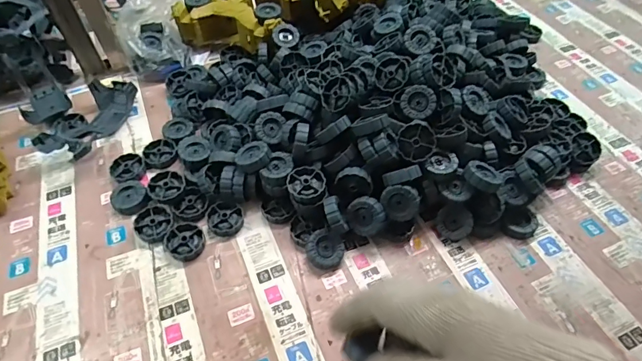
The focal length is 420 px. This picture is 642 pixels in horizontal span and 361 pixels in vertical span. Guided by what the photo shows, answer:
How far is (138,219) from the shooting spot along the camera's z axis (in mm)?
446

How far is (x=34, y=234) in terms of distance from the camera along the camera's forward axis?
453 mm

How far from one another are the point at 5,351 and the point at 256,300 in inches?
8.91

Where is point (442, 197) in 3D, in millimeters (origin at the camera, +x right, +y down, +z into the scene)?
(128, 18, 440)

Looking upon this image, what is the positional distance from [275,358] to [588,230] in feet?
1.177

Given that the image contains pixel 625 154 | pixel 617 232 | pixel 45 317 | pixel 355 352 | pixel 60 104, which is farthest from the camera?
pixel 60 104

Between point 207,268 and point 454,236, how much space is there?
25.9 centimetres

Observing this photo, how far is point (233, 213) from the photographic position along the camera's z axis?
17.94 inches

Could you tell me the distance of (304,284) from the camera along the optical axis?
41.7cm

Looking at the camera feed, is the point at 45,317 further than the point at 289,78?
No

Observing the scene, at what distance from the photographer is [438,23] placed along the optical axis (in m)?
0.522

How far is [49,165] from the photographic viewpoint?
51.2cm

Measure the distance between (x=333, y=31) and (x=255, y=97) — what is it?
18.0 centimetres

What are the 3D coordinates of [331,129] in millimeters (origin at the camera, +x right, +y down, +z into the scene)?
(11, -53, 432)

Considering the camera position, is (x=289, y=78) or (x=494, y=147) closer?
(x=494, y=147)

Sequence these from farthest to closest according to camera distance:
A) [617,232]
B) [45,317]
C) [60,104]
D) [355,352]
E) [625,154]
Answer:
[60,104] → [625,154] → [617,232] → [45,317] → [355,352]

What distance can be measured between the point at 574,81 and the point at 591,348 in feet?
1.587

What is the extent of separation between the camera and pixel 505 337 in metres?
0.249

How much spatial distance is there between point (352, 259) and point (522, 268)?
175 millimetres

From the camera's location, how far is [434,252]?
0.441 meters

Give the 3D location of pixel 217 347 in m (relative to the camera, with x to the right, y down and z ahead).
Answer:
(-0.093, 0.150, 0.376)

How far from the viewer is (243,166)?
1.472 ft
